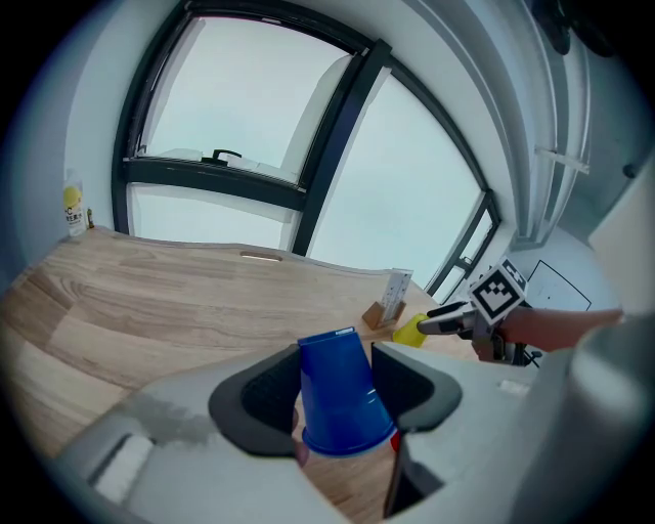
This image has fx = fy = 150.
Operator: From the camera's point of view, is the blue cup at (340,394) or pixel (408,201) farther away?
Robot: Pixel (408,201), it's more distant.
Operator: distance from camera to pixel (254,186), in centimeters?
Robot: Maybe 55.1 centimeters.
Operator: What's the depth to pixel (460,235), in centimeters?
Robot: 137.9 centimeters from the camera.
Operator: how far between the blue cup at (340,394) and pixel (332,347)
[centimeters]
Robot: Just about 4.0 centimeters.
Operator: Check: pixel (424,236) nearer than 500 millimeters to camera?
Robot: Nope.
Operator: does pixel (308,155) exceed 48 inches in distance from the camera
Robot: Nope.
